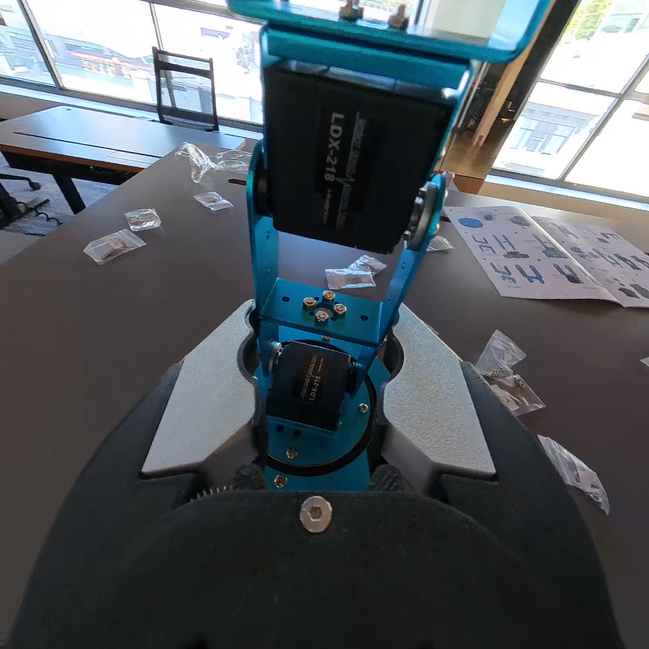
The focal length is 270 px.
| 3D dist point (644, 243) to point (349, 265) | 70.5 centimeters |
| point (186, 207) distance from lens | 44.2 centimeters |
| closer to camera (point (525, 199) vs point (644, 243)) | point (644, 243) |
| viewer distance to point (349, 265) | 39.8 centimeters |
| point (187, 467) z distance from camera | 6.2 centimeters |
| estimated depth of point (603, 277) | 47.1 centimeters |
